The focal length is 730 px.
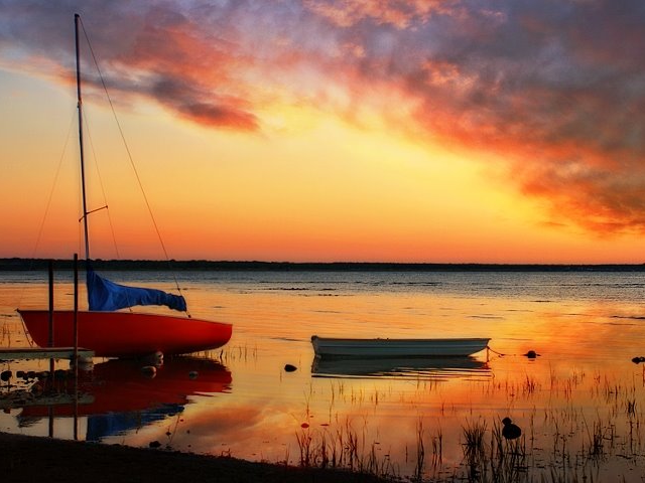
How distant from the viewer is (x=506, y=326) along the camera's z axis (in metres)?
44.0

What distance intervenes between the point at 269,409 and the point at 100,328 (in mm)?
7848

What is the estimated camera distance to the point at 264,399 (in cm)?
1869

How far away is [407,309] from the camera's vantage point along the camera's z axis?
58.4 meters

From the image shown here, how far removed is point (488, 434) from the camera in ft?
49.4

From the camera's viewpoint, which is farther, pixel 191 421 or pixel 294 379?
pixel 294 379

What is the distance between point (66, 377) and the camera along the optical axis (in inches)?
785

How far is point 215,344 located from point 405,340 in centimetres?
697

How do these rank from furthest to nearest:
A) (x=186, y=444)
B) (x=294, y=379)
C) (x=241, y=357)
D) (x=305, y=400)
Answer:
(x=241, y=357) → (x=294, y=379) → (x=305, y=400) → (x=186, y=444)

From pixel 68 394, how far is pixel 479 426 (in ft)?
29.8

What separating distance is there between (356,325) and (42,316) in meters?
23.8

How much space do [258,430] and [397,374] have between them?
943cm

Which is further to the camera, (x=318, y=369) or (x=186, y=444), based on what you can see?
(x=318, y=369)

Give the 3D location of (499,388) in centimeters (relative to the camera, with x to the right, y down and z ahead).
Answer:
(505, 422, 2110)

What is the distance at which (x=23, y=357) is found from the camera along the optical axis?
1768cm

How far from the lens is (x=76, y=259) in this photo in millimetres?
19638

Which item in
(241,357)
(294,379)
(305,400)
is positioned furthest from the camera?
(241,357)

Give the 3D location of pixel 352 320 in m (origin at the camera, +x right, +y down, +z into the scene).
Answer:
(1.90, 5.06, 46.97)

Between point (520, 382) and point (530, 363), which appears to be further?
point (530, 363)

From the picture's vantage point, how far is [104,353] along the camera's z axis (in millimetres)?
23427

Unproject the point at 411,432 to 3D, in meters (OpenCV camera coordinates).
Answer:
(1.85, 3.98, 15.32)

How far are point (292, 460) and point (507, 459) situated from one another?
3.75 m

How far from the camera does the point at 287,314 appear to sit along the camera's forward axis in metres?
50.5
